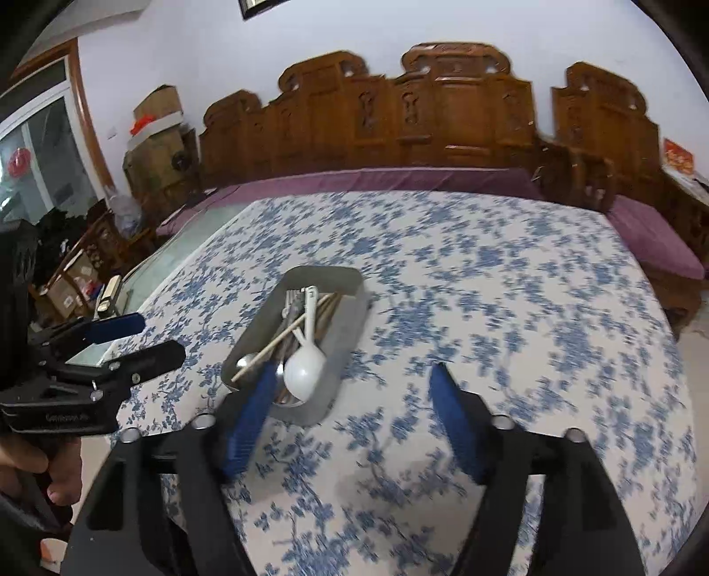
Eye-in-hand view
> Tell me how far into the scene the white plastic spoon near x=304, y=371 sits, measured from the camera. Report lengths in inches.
11.0 inches
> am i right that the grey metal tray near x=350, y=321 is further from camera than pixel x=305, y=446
yep
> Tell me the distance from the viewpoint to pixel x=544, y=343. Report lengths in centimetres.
28.1 centimetres
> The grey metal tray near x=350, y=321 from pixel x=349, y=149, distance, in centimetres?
122.3 centimetres
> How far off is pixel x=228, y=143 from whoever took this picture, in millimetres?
1487 millimetres
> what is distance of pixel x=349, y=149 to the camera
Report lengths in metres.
1.255 metres
